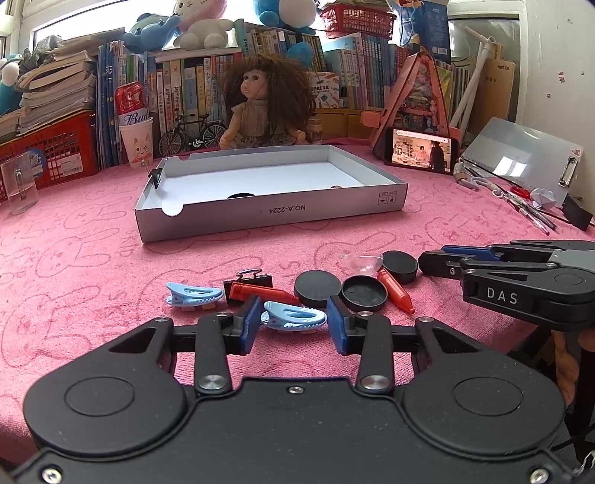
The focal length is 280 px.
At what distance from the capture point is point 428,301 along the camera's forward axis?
7.47 inches

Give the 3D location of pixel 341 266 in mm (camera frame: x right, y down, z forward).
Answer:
(38, 26, 229)

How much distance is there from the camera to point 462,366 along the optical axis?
2.31 inches

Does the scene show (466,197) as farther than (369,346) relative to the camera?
Yes

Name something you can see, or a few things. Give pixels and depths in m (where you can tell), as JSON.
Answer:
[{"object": "small nut", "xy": [336, 186]}, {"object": "red basket", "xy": [45, 152]}, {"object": "phone", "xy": [422, 150], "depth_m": 0.508}, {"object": "doll", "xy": [266, 108], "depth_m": 0.535}, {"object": "clipboard", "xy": [521, 164], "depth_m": 0.496}, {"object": "paper cup", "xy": [136, 143], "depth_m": 0.485}]

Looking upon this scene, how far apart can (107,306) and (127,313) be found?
0.023m

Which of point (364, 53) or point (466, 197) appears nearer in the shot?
point (466, 197)

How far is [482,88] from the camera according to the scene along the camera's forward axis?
65.2 cm

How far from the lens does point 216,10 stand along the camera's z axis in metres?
0.527

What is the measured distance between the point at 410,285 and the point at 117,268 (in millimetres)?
251

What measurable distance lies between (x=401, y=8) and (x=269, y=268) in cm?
95.1

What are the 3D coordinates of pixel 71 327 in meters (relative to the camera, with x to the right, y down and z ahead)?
(-0.164, 0.068, 0.144)

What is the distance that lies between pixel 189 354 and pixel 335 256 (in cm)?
14.8

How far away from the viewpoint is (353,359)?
148 millimetres

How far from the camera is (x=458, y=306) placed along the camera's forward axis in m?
0.183

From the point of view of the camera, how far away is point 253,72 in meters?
0.496

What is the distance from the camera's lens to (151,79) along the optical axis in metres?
0.508

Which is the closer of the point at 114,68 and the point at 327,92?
the point at 114,68
